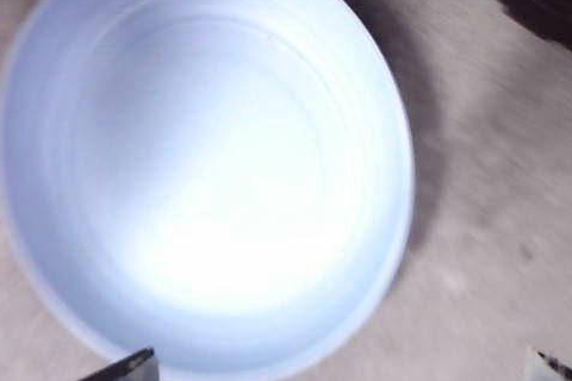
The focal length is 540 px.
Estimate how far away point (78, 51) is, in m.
0.258
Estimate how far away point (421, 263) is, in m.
0.260
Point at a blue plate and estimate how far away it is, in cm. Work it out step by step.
Location: (201, 167)
Opposite edges: (0, 182), (414, 182)
Size in the image = 414 - 0 = 414 px
True size: about 20.1 cm
Distance from the camera = focal length * true size / size in the image = 540 * 20.1 / 414 = 26.2 cm
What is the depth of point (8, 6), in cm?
26.9
